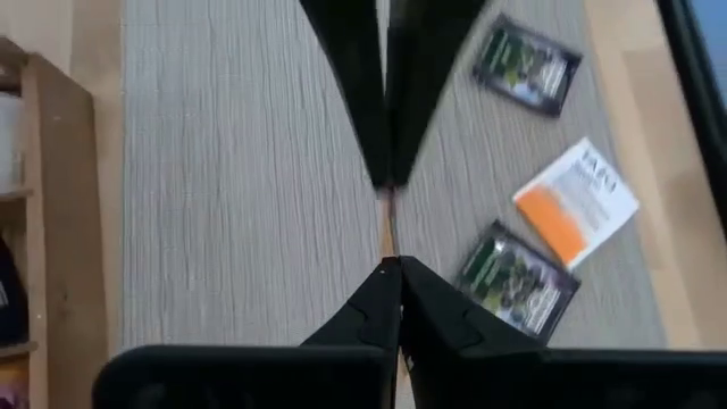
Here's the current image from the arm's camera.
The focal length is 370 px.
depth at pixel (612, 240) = 10 inches
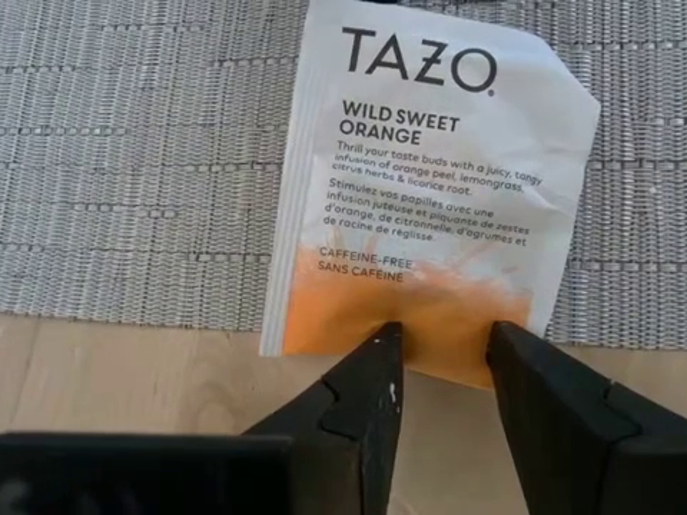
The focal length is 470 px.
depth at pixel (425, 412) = 4 inches
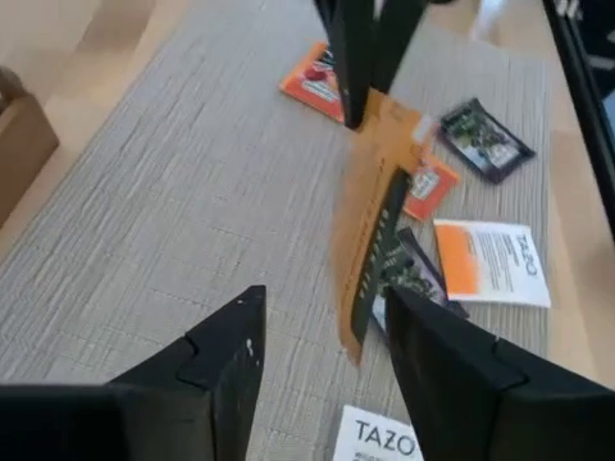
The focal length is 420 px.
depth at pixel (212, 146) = 13 inches
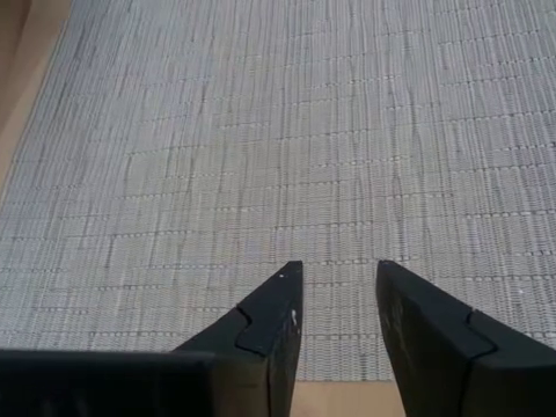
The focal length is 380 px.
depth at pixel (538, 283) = 6 inches
